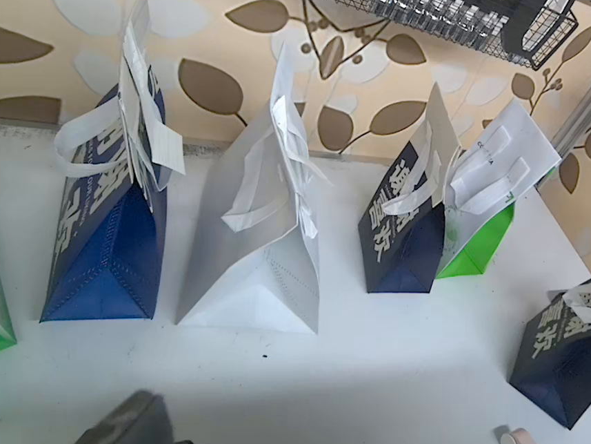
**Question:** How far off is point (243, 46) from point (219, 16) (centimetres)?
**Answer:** about 5.3 centimetres

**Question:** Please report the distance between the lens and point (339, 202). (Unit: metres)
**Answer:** about 0.768 metres

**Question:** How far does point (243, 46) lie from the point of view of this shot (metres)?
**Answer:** about 0.684 metres

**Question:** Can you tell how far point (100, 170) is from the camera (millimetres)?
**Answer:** about 491 millimetres

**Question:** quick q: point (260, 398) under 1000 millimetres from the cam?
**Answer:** yes

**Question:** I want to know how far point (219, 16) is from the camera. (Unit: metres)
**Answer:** about 0.647 metres

